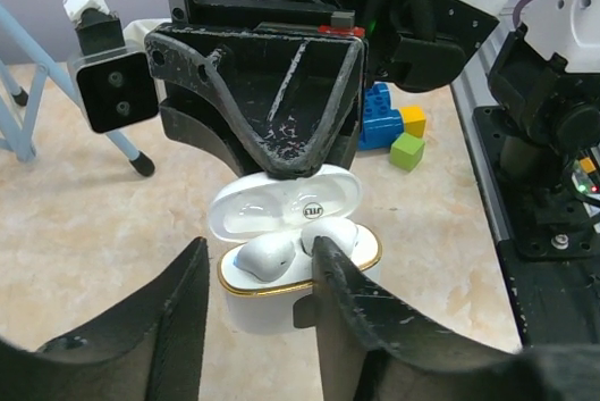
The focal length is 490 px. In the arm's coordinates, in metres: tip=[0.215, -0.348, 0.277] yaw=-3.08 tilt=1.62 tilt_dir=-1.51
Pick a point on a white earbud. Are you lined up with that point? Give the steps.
White earbud: pixel (332, 226)
Going straight down, the gripper lands at: (262, 250)
Error right in the picture ≈ 0.022 m
Error up in the picture ≈ 0.009 m
Picture right, in the arm's axes = (cos(yaw), sin(yaw)) = (cos(-3.08), sin(-3.08)) = (-0.998, -0.062)
Picture up, in the arm's axes = (-sin(yaw), cos(yaw)) = (0.062, -0.998)
Move = error right · picture right + error up · picture up = 0.022 · (-0.998, -0.062) + 0.009 · (0.062, -0.998) = (-0.021, -0.010) m
Goal = tip + move = (0.215, -0.348) + (-0.021, -0.010) = (0.194, -0.358) m
Distance to move = √((-0.021)² + (-0.010)²) = 0.023 m
Lined up (within 0.02 m)? 0.023 ≥ 0.02, so no
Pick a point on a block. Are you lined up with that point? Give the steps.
Block: pixel (408, 145)
Going straight down, the gripper lands at: (262, 250)
Error right in the picture ≈ 0.114 m
Error up in the picture ≈ 0.285 m
Picture right, in the arm's axes = (cos(yaw), sin(yaw)) = (cos(-3.08), sin(-3.08)) = (-0.998, -0.062)
Picture up, in the arm's axes = (-sin(yaw), cos(yaw)) = (0.062, -0.998)
Move = error right · picture right + error up · picture up = 0.114 · (-0.998, -0.062) + 0.285 · (0.062, -0.998) = (-0.096, -0.291) m
Goal = tip + move = (0.215, -0.348) + (-0.096, -0.291) = (0.119, -0.639) m
Distance to move = √((-0.096)² + (-0.291)²) = 0.306 m
Lined up (within 0.02 m)? 0.306 ≥ 0.02, so no
